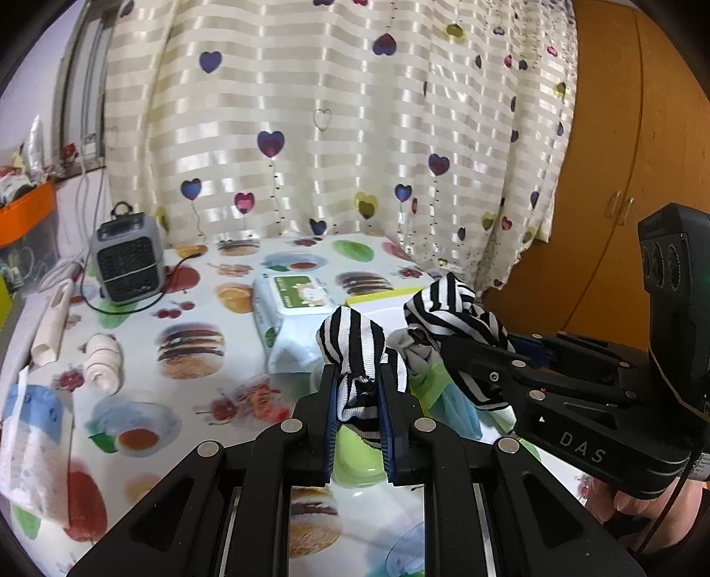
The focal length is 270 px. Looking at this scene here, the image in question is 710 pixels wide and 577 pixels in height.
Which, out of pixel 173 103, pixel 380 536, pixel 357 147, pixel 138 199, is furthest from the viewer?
pixel 357 147

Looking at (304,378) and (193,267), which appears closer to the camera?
(304,378)

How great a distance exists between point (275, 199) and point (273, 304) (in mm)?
388

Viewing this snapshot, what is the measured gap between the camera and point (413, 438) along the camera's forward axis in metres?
0.074

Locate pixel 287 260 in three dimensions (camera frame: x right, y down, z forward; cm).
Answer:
(-12.8, -7.9, 51.3)

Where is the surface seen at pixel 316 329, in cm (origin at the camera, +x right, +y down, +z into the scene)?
(-4.1, 3.0, 28.9)

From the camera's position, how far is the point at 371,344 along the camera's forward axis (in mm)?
124

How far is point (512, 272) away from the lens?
3.176 ft

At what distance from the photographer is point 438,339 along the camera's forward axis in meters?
0.148

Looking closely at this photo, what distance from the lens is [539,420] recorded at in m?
0.080

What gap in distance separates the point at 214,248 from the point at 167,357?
30.5 centimetres

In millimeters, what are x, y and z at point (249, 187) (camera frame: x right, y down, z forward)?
(-229, -247, 528)

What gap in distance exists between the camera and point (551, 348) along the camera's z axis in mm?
131

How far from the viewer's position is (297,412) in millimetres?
89

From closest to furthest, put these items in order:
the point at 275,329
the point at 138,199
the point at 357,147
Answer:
the point at 275,329
the point at 138,199
the point at 357,147

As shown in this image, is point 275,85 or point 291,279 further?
point 275,85

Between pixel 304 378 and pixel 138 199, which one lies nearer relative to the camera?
pixel 304 378

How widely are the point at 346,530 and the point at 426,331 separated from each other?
182 millimetres

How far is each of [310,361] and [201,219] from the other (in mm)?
427

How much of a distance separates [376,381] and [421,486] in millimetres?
186

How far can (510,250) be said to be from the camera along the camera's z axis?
34.08 inches

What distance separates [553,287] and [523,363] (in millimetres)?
976

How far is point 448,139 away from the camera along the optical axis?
2.069 ft
